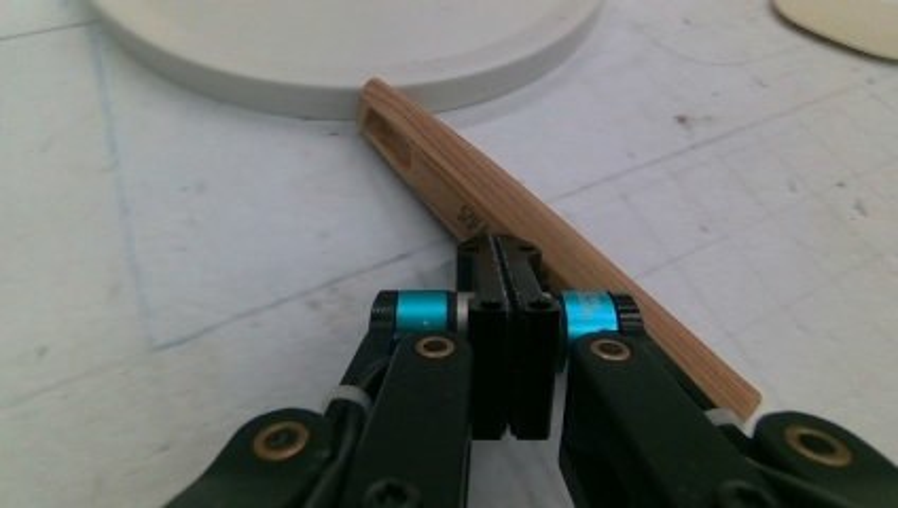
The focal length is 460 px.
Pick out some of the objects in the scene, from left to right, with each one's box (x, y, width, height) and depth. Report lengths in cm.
white round plate: [91, 0, 510, 119]; 13.8 cm
wooden handle: [358, 80, 402, 339]; 11.7 cm

